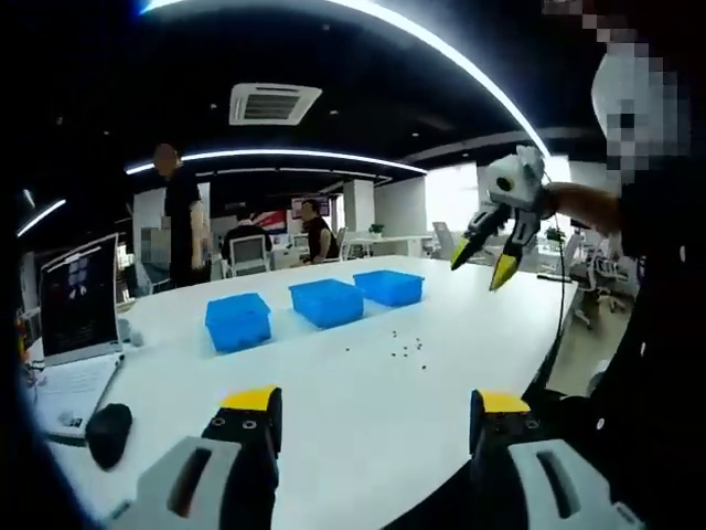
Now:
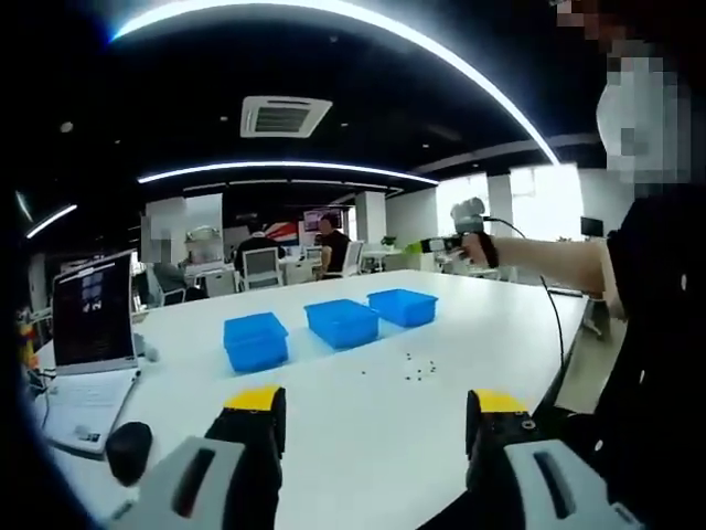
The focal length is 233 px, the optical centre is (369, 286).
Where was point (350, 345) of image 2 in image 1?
[334, 323]
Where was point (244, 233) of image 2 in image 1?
[232, 222]
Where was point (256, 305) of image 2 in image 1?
[241, 288]
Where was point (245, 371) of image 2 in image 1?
[227, 350]
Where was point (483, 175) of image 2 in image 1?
[473, 164]
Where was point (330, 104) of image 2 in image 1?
[319, 91]
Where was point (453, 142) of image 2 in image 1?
[443, 132]
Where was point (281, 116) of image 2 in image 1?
[270, 103]
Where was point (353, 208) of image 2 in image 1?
[341, 196]
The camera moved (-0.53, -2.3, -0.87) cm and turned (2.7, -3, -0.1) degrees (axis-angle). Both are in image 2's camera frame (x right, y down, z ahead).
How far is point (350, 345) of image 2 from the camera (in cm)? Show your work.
Same point in image 1: (334, 323)
Lens distortion: small
With the camera's turn undone = (334, 323) rotated by (-2.7, 3, 0.1) degrees = (346, 334)
Disparity in y = 334 - 345 = -11 px
Pixels from centre = 334 - 286 = 48 px
Depth = (focal length * move down - pixels from centre * move ahead) / disparity = (233 * (-2.3) - 48 * (-0.87)) / (-11) = (-535.9 - (-41.76)) / (-11) = -494.14 / (-11) = 44.9 cm
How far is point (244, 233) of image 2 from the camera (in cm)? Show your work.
Same point in image 1: (232, 222)
Lens distortion: too large to triangulate
Estimated depth ≈ 450.9 cm
